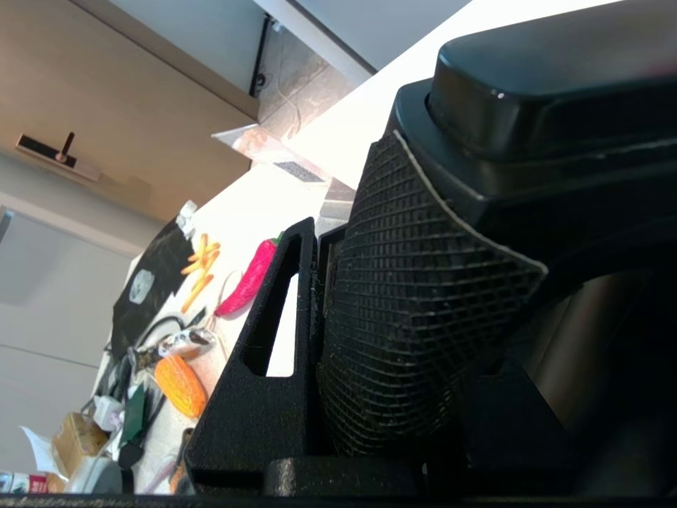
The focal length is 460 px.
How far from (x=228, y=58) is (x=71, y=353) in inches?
95.26

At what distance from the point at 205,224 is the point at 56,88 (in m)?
1.920

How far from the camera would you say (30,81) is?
6.862ft

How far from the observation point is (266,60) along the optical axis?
3390 mm

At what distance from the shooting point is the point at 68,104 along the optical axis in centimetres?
219.5

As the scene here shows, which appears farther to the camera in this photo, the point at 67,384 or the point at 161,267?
the point at 67,384

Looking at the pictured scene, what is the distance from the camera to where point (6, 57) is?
6.674 ft

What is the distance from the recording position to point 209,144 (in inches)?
108.38

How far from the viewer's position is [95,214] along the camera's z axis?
221.8cm

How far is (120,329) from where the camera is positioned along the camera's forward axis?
3.056 ft

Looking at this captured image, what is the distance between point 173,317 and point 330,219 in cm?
39.2

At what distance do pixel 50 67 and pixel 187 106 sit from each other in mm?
766

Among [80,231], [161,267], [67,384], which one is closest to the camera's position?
[161,267]

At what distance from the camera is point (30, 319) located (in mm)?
1690

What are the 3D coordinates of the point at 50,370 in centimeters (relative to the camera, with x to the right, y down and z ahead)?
(-110.2, 44.4, 168.0)

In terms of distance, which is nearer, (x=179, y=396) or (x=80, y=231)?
(x=179, y=396)

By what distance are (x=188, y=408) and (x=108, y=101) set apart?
91.13 inches

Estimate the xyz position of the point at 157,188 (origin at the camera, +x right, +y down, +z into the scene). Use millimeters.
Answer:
(-986, -354, 2449)

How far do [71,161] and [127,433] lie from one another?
1875 millimetres

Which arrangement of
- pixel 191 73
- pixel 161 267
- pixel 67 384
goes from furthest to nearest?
pixel 191 73 > pixel 67 384 > pixel 161 267

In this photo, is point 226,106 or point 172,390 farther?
point 226,106

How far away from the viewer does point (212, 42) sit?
3.250 metres

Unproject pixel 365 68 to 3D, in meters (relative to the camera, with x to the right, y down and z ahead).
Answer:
(0.112, -0.779, 1.931)
